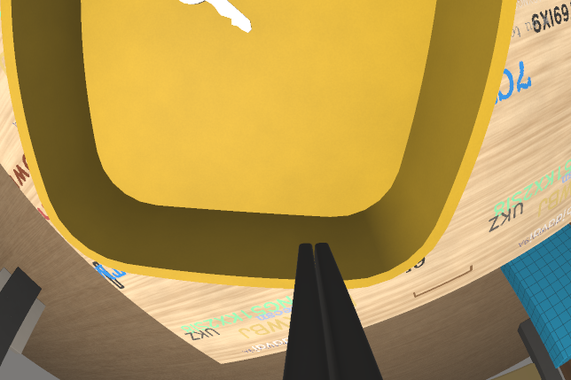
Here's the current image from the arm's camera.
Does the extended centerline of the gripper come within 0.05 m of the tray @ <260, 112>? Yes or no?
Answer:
Yes
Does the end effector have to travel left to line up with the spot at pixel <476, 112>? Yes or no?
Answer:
No
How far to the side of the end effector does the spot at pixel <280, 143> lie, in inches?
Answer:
0.4 in left to line up with the spot at pixel <280, 143>.
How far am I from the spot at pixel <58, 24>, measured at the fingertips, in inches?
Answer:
The spot at pixel <58, 24> is 5.3 in away.
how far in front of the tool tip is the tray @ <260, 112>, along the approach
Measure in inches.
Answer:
Roughly 2.2 in ahead of the tips.
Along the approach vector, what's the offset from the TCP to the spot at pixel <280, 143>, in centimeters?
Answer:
Around 5.6 cm forward.
